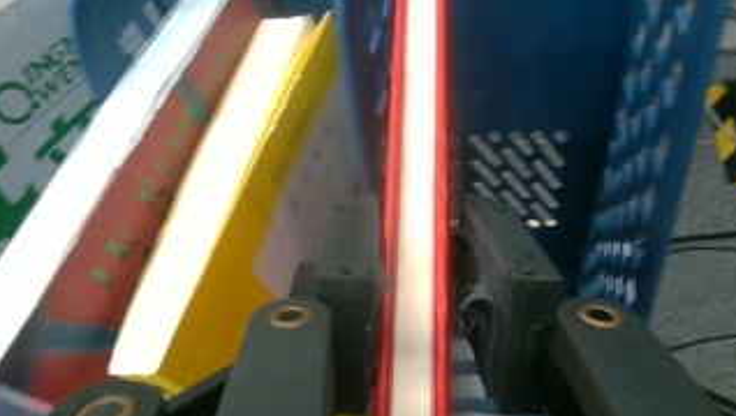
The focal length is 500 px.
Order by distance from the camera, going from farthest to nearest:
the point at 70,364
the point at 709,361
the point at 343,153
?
the point at 709,361 > the point at 343,153 > the point at 70,364

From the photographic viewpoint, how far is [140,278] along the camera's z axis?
138 millimetres

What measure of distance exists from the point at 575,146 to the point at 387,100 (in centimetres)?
13.4

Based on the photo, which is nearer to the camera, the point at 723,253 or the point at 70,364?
the point at 70,364

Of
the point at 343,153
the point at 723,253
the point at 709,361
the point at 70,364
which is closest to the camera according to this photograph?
the point at 70,364

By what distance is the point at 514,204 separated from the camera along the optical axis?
11.89 inches

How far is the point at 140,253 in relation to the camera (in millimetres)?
139

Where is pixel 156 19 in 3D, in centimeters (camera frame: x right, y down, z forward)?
(-7.4, -6.6, 17.5)

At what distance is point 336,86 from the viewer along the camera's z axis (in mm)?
202

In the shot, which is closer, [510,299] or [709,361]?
[510,299]

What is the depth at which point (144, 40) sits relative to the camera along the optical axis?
6.73 inches

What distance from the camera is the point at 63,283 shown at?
117mm

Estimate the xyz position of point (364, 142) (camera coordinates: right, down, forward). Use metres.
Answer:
(-0.001, -0.017, 0.130)

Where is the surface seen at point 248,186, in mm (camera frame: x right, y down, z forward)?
(-36, -7, 151)

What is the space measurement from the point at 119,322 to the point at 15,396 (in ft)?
0.091

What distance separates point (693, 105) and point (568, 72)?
0.351ft

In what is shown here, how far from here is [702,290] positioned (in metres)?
0.961

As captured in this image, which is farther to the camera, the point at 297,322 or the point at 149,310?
the point at 149,310

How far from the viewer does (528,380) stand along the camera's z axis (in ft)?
0.254

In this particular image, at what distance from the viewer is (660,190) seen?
13.8 cm

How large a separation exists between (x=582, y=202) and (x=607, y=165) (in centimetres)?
5.9

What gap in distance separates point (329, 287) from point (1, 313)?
82mm

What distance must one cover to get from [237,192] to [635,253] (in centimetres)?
13.2
